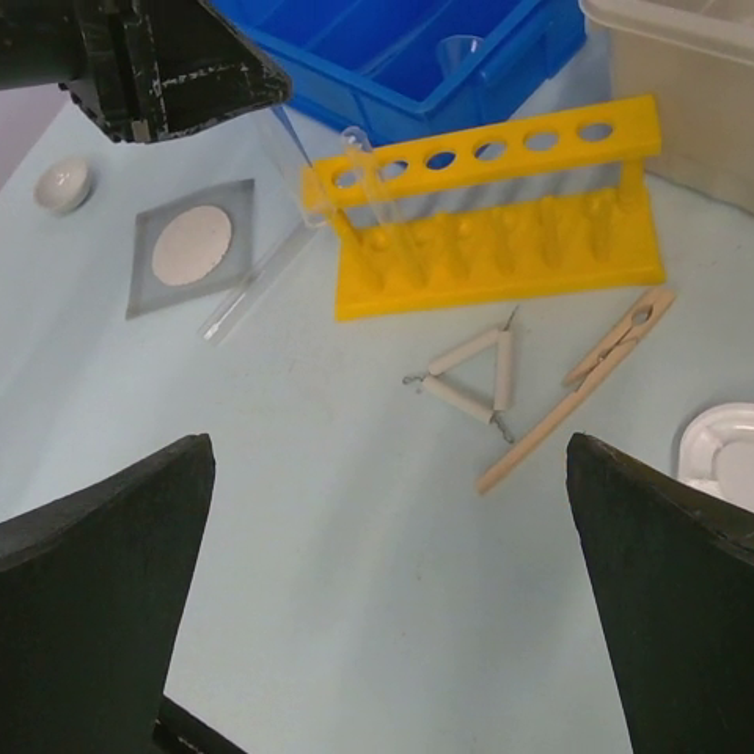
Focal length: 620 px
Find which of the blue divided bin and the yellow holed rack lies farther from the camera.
blue divided bin
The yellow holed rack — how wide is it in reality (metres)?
0.111
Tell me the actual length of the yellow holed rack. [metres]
0.214
